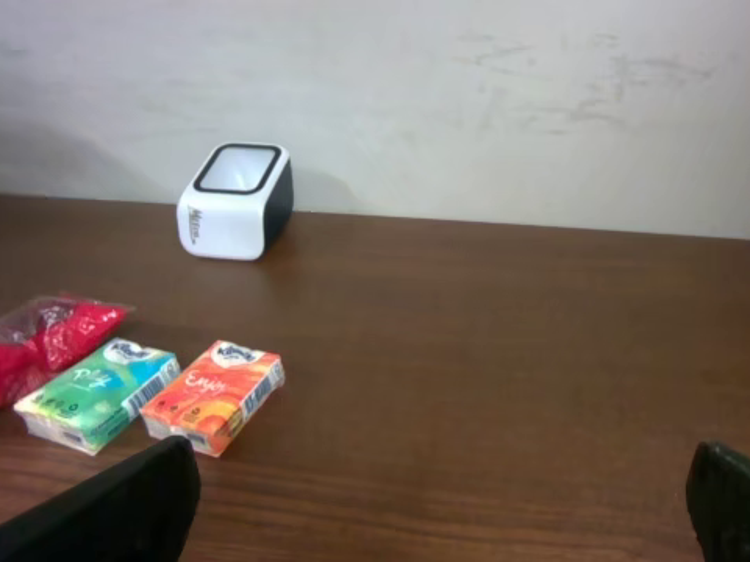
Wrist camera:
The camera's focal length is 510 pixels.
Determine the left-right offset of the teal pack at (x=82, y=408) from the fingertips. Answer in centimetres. left by 21.5 centimetres
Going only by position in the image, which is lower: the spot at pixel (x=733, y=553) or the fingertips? the spot at pixel (x=733, y=553)
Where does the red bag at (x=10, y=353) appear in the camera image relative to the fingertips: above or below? above
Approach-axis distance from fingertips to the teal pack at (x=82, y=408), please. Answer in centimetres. 16.7 centimetres
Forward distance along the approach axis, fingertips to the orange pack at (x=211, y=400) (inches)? 6.8 inches
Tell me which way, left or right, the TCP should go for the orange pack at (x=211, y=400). left
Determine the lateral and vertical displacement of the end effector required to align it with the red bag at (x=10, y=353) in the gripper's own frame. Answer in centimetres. left by 29.1 centimetres; down by 11.4 centimetres
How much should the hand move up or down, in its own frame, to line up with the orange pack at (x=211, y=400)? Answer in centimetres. down by 12.0 centimetres
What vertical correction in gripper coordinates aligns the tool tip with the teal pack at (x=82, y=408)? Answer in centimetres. down by 12.3 centimetres
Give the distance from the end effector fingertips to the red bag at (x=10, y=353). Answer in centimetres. 37.7 centimetres
